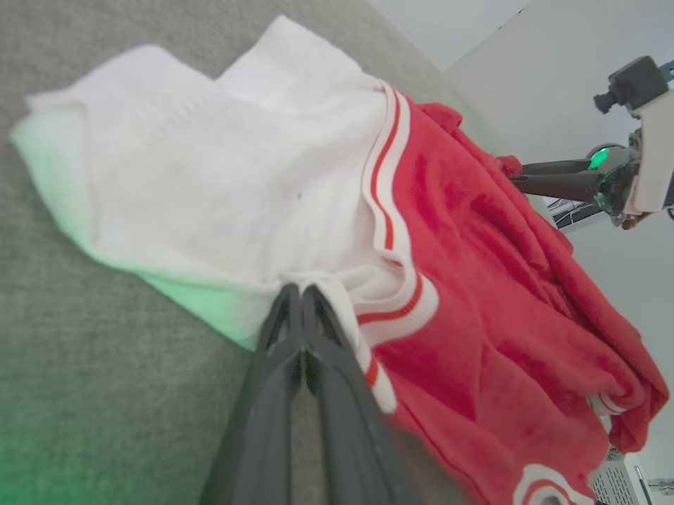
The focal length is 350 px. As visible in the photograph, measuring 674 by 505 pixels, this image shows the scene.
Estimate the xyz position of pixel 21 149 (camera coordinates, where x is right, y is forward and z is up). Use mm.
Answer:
(-68, 66, 22)

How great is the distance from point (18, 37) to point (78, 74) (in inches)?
0.58

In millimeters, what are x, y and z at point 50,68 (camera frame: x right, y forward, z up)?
(-70, 75, 45)

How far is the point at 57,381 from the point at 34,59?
7.6cm

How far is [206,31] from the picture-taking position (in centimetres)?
11.9

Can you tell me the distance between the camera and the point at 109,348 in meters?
0.068

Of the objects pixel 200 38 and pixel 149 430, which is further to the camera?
pixel 200 38

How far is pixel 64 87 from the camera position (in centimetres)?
7.7

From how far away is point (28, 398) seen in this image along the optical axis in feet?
0.187

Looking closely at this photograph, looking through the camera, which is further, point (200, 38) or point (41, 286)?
point (200, 38)

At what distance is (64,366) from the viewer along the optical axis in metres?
0.062

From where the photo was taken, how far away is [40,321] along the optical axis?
2.40 inches

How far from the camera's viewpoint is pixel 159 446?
71mm

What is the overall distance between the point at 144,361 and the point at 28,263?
31 mm

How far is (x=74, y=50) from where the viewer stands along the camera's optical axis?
81 millimetres

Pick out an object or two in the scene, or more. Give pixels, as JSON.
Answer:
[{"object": "pale wall", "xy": [630, 311]}, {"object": "garment", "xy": [451, 231]}]
